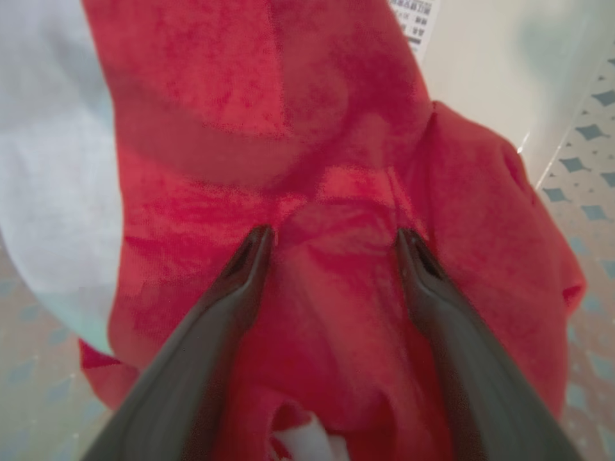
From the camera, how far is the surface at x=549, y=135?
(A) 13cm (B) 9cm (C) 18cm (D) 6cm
A
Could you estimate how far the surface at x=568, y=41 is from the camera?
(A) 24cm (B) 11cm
B
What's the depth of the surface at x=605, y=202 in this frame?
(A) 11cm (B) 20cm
A
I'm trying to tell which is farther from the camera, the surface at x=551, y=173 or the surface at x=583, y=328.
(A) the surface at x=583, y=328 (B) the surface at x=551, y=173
B
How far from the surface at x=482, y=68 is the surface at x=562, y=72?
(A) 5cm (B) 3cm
B
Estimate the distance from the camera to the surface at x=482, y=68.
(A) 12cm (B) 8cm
A
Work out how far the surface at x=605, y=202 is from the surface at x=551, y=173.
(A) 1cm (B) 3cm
B
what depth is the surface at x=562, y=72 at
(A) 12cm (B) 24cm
A
